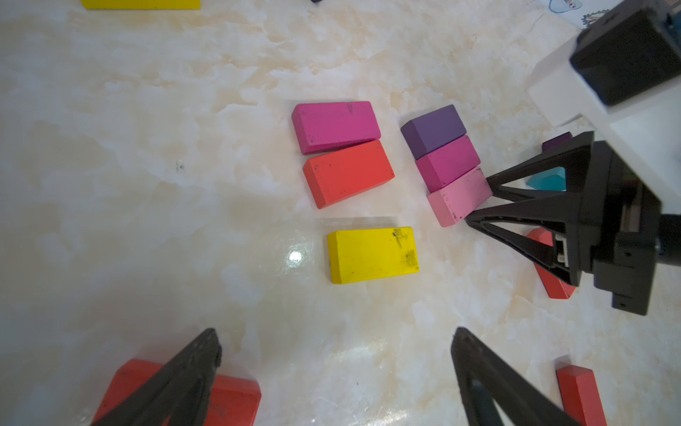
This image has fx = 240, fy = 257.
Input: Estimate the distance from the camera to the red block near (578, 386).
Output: 20.2 centimeters.
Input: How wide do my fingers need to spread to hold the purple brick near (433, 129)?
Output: 2.8 centimeters.
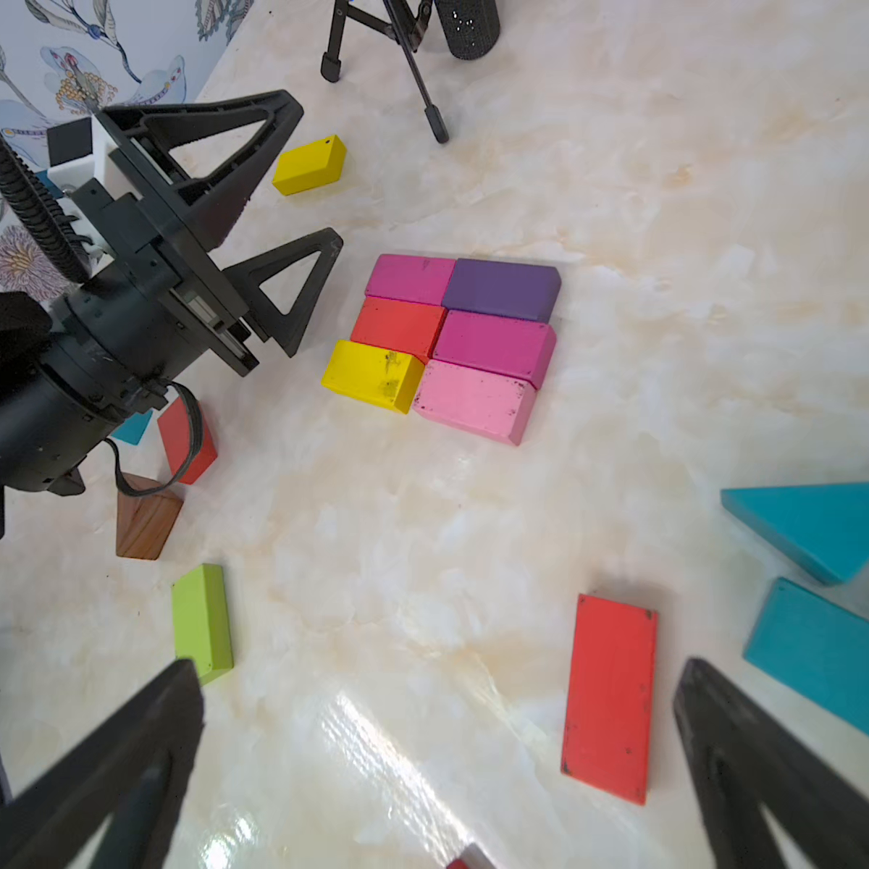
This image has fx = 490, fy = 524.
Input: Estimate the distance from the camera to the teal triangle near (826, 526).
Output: 15.5 centimeters.
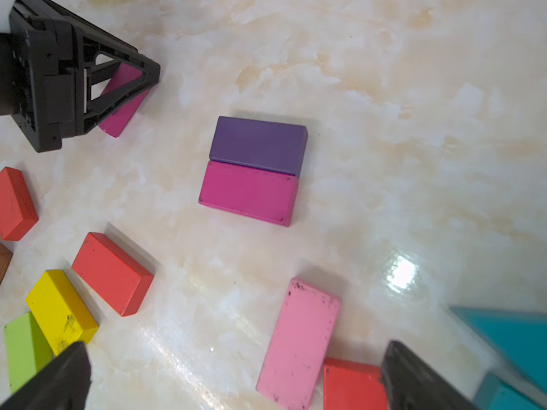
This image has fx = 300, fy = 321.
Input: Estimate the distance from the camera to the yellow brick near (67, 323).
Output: 22.0 centimeters.
